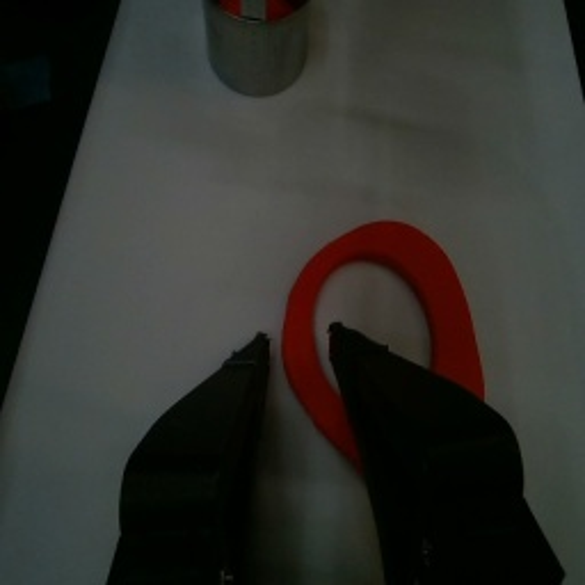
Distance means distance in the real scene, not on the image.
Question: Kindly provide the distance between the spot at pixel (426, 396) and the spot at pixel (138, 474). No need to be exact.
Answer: ~3 inches.

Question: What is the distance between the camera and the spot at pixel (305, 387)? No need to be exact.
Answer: ~5 inches.

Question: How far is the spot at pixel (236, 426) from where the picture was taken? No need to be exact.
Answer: ~3 inches.

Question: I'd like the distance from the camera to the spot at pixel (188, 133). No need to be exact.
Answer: ~7 inches.

